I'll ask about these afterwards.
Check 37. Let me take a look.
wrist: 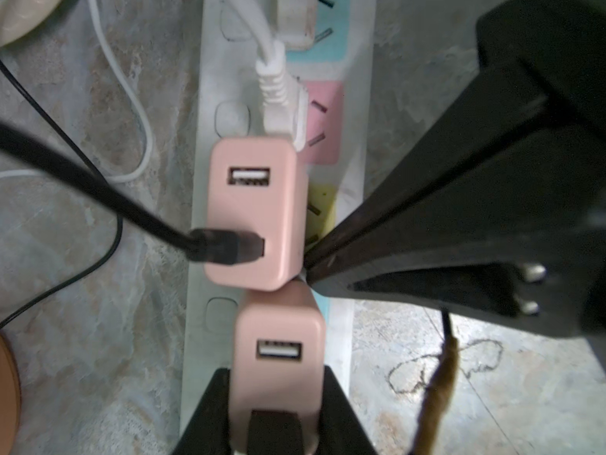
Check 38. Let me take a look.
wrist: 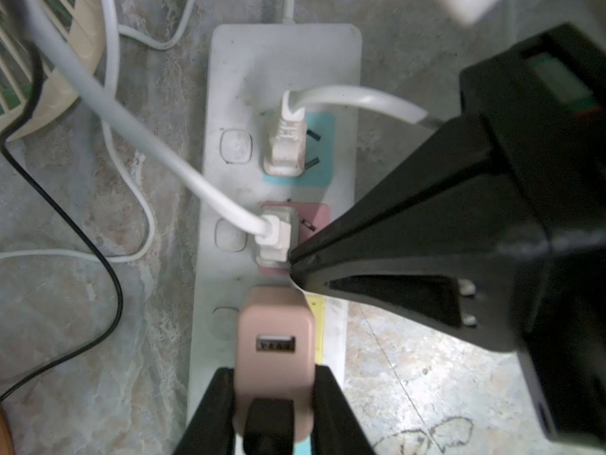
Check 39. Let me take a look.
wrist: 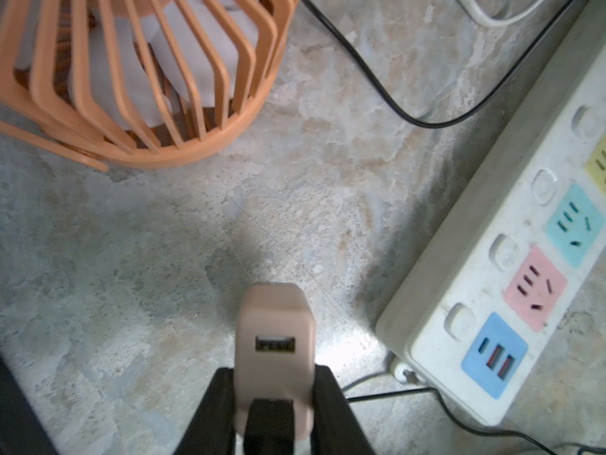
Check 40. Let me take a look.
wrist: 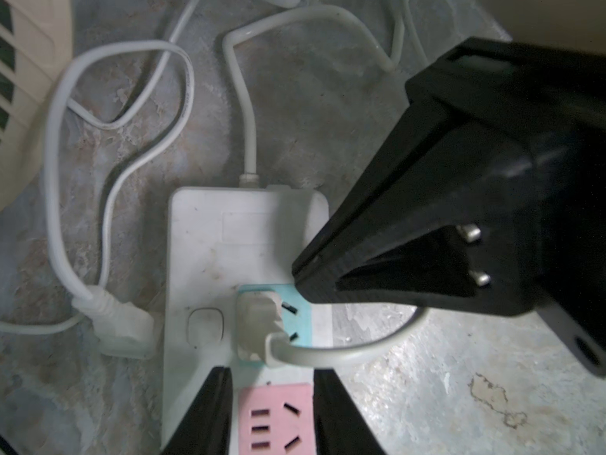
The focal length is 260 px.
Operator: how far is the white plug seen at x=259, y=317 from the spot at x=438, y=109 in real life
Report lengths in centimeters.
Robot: 9.4
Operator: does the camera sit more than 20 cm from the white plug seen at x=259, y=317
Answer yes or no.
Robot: no
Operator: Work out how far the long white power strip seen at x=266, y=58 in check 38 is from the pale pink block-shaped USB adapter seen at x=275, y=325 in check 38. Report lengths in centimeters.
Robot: 11.8
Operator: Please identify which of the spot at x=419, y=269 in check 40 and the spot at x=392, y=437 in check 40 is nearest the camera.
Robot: spot at x=419, y=269 in check 40
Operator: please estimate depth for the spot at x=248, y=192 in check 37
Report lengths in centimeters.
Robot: 7.4
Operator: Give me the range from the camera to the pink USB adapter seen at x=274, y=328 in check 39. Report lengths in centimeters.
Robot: 7.8
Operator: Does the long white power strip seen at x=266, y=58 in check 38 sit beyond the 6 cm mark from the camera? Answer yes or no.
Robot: yes
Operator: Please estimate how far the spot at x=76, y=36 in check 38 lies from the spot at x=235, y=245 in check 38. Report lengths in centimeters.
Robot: 12.1
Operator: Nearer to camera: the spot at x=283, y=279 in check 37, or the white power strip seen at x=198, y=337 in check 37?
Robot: spot at x=283, y=279 in check 37
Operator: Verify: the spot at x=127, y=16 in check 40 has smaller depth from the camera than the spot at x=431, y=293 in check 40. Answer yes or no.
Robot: no
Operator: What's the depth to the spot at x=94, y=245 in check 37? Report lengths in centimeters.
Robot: 14.4
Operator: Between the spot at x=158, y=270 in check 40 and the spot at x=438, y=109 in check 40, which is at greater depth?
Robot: spot at x=158, y=270 in check 40
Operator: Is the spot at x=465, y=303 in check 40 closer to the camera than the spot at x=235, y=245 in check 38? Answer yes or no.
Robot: yes
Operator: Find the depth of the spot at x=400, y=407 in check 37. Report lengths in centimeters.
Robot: 14.6
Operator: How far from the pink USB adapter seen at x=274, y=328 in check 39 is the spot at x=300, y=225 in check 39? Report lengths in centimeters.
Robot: 7.0
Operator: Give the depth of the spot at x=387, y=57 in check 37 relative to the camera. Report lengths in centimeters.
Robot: 13.9
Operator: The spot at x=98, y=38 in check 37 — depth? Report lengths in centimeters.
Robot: 14.0
